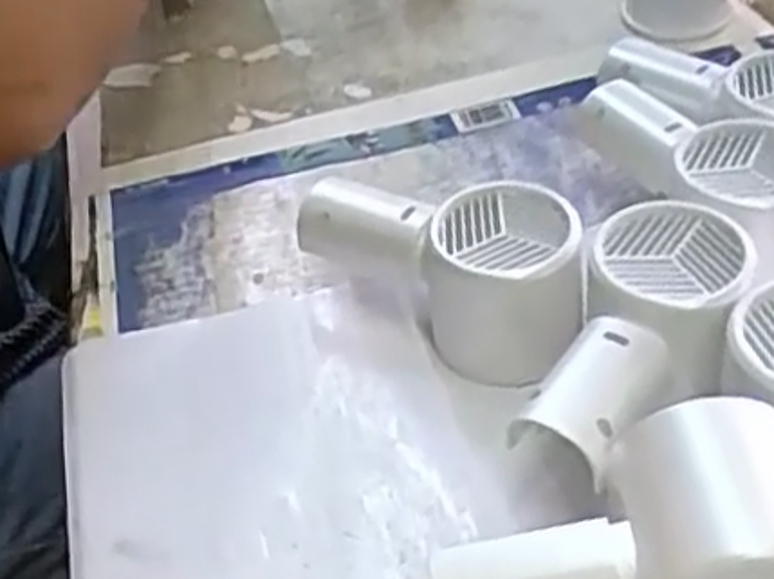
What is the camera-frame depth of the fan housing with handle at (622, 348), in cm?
38.6
